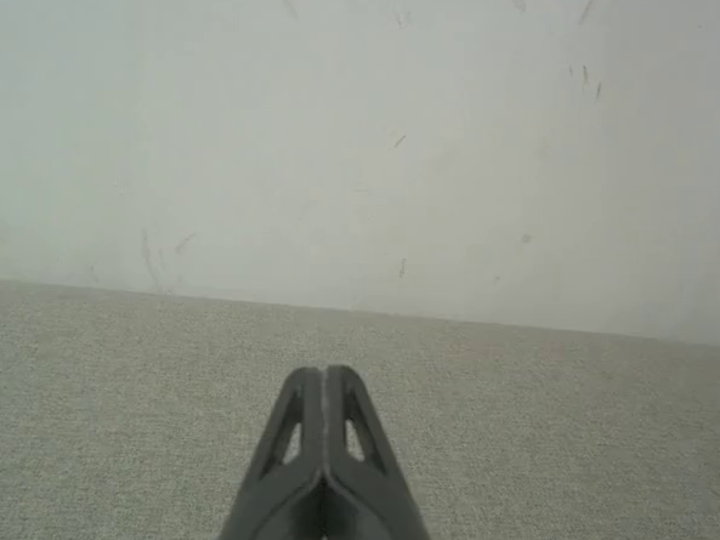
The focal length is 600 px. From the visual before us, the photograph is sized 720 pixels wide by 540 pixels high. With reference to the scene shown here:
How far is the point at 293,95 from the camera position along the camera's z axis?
56.0 cm

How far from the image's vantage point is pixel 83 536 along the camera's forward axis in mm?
238

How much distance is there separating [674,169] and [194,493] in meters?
0.57

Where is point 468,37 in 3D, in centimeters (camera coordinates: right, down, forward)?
(9.6, -21.0, 55.4)

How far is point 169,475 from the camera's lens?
0.27m

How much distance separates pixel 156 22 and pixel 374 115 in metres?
0.21

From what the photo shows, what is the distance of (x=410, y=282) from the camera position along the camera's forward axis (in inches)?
25.75

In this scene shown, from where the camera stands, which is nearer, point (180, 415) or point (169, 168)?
point (180, 415)

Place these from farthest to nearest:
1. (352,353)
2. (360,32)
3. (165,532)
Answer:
(360,32) → (352,353) → (165,532)

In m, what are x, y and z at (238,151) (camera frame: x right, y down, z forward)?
(-0.117, -0.113, 0.576)

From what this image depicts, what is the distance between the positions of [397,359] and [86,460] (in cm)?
20.5

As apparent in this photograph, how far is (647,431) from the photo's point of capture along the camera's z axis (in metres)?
0.37

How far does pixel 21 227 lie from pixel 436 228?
1.368 feet

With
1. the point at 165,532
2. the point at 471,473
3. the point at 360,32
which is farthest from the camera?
the point at 360,32

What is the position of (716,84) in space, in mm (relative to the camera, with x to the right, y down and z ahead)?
(345, -180, 596)

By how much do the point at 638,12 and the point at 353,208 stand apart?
0.32m

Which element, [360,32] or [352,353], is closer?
[352,353]

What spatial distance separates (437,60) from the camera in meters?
0.56

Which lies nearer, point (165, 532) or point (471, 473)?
point (165, 532)

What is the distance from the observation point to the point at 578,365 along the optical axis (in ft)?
1.46

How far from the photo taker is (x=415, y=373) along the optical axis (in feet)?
1.29

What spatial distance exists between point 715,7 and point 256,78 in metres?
0.43

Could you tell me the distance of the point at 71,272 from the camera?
0.61 m
